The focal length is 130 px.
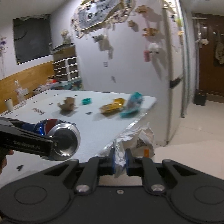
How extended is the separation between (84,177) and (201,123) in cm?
194.0

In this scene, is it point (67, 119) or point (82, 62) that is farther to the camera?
point (82, 62)

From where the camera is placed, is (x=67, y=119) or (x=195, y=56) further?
(x=195, y=56)

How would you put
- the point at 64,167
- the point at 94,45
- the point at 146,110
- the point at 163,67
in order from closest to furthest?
the point at 64,167
the point at 146,110
the point at 163,67
the point at 94,45

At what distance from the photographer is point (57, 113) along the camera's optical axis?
59.3cm

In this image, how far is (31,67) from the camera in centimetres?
156.5

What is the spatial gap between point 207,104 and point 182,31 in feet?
5.255

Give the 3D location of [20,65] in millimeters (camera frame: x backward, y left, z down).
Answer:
(-1415, 1340, -686)

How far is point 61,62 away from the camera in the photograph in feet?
4.828

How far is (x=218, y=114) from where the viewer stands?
1625 millimetres

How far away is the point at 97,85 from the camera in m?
1.542

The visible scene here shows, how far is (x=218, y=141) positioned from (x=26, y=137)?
1710mm

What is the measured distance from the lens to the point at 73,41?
1488 millimetres

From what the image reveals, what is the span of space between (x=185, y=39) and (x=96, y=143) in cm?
184.3

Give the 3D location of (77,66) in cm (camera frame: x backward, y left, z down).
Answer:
(-159.9, 45.8, -60.8)

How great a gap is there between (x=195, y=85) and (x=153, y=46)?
2.100 meters

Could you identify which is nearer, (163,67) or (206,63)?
(163,67)

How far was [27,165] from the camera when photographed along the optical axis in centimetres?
28.1

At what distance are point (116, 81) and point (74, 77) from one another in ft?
1.997

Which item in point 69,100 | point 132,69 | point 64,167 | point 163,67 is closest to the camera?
point 64,167

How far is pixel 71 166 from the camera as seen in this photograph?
0.262 feet

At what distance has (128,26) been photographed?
973 mm

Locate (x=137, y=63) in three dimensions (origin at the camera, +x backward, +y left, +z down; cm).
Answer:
(-110.2, -22.7, -44.8)
